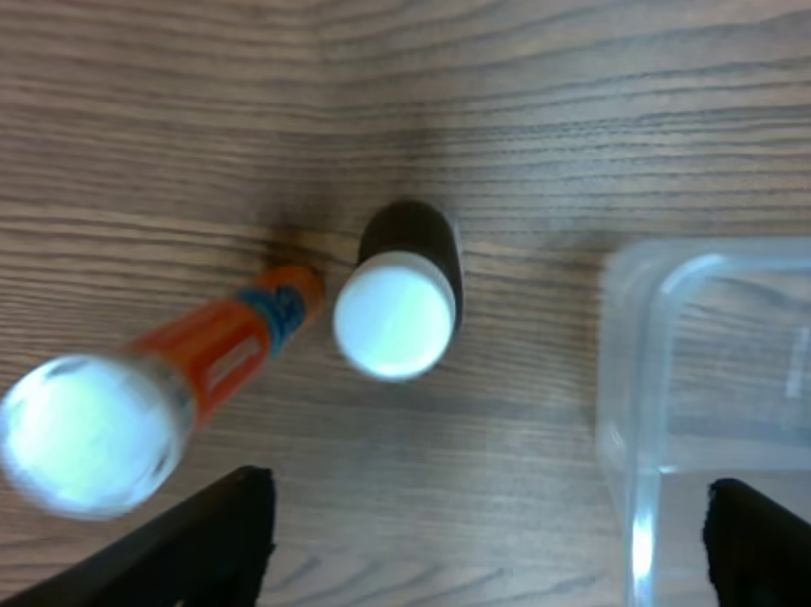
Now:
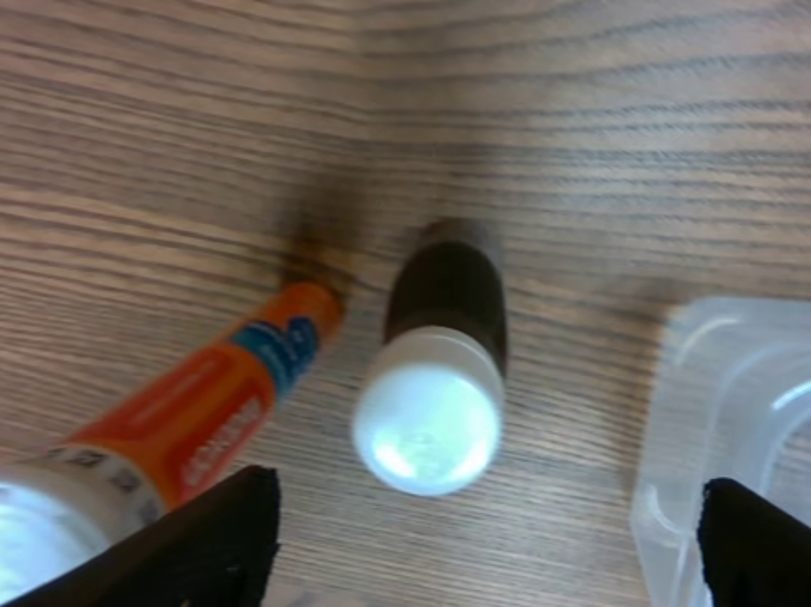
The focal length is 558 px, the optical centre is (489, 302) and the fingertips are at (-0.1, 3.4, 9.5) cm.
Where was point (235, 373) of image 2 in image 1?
[235, 318]
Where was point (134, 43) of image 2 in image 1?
[124, 71]
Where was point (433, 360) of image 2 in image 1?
[395, 266]
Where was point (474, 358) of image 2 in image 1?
[430, 270]
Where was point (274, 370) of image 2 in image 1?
[268, 322]
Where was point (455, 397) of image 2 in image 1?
[416, 294]
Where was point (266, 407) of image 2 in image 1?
[264, 347]
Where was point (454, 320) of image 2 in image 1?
[413, 247]
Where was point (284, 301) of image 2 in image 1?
[271, 277]
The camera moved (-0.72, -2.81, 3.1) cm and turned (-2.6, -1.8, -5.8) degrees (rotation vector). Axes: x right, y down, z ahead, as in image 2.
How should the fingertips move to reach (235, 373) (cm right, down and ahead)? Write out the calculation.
Match in image 1: (235, 318)
Lens distortion: small
Without the rotation = (235, 318) rotated by (2.6, 1.8, 5.8) degrees = (257, 268)
Parallax in y = 268 - 373 = -105 px
Pixels from centre = 268 - 302 = -34 px
Depth = (focal length × move down - pixels from centre × move ahead) / parallax = (558 × (-2.81) - (-34) × 3.1) / (-105) = (-1567.98 - (-105.4)) / (-105) = -1462.58 / (-105) = 13.9 cm
Right of the camera = (x - centre x) × depth / focal length = (235 - 489) × 13.9 / 558 = -6.3 cm
Down from the camera = (y - centre y) × depth / focal length = (373 - 302) × 13.9 / 558 = 1.8 cm
From the fingertips = (right, down, depth) - fingertips = (-6.3, 1.8, 13.9) - (-0.1, 3.4, 9.5) = (-6.2, -1.6, 4.4) cm
Is that point where the fingertips would close? no
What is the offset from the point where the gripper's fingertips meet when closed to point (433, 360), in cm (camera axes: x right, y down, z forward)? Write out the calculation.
Match in image 1: (395, 266)
Lens distortion: small
Without the rotation = (395, 266) rotated by (2.6, 1.8, 5.8) degrees = (418, 232)
Parallax in y = 232 - 360 = -128 px
Pixels from centre = 232 - 302 = -70 px
Depth = (focal length × move down - pixels from centre × move ahead) / parallax = (558 × (-2.81) - (-70) × 3.1) / (-128) = (-1567.98 - (-217)) / (-128) = -1350.98 / (-128) = 10.6 cm
Right of the camera = (x - centre x) × depth / focal length = (433 - 489) × 10.6 / 558 = -1.1 cm
Down from the camera = (y - centre y) × depth / focal length = (360 - 302) × 10.6 / 558 = 1.1 cm
From the fingertips = (right, down, depth) - fingertips = (-1.1, 1.1, 10.6) - (-0.1, 3.4, 9.5) = (-1.0, -2.3, 1.1) cm
Is that point where the fingertips would close? no
